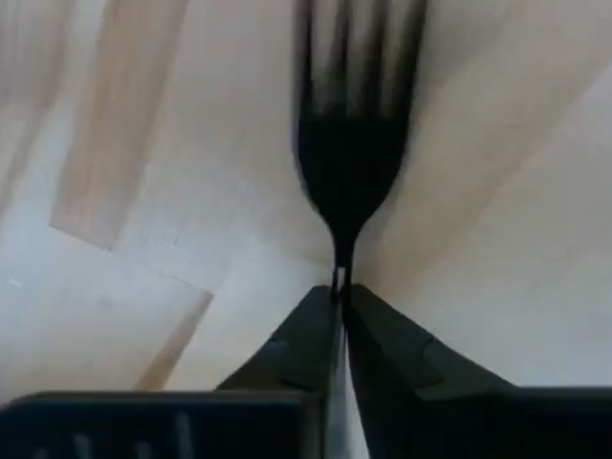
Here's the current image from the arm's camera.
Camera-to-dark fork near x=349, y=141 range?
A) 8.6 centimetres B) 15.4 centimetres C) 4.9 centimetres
A

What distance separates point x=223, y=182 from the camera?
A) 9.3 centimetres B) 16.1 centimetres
A

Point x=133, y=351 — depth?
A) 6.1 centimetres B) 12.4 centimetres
B

